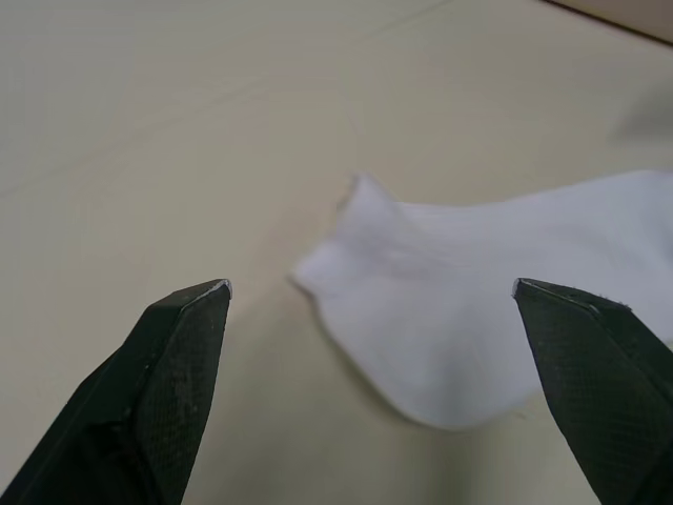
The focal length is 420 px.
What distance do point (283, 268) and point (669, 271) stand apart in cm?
16.2

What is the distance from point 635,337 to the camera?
66 millimetres

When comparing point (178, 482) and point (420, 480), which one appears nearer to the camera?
point (178, 482)

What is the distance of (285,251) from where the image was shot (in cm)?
17.1

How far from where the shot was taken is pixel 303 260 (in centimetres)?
16.9

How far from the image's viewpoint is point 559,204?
0.198 metres

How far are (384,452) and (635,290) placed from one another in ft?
0.408

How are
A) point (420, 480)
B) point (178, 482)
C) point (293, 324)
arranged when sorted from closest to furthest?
point (178, 482) → point (420, 480) → point (293, 324)

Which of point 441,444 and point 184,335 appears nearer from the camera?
point 184,335

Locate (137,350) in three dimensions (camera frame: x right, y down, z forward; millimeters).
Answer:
(-31, 15, 64)

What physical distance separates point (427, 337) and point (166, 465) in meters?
0.102

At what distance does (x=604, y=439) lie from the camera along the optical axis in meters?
0.068

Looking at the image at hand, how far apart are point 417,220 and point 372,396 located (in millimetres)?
84

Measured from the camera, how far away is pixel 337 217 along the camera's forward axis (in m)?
0.185

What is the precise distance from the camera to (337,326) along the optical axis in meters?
0.149

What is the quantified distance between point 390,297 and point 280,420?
0.063 m

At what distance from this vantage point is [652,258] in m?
0.178

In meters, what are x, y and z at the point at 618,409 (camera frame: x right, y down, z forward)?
(0.045, 0.025, 0.065)

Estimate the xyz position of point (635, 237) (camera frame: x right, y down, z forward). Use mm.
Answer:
(136, -6, 185)

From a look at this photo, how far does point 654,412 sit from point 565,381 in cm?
2.2

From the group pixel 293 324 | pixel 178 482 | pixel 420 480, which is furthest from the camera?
pixel 293 324

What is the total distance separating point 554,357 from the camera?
0.084m
